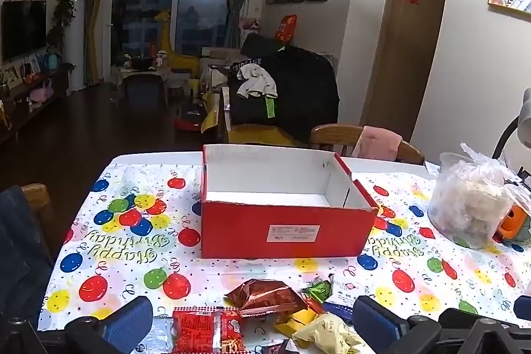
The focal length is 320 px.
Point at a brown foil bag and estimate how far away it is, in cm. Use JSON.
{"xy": [267, 294], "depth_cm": 38.2}
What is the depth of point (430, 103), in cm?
128.5
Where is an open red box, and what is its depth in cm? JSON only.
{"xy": [282, 231], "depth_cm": 49.1}
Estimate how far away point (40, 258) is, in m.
0.597
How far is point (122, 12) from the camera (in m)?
3.829
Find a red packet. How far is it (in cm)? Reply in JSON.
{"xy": [208, 333], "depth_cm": 35.8}
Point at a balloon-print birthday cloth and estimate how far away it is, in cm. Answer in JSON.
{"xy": [138, 237], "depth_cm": 52.5}
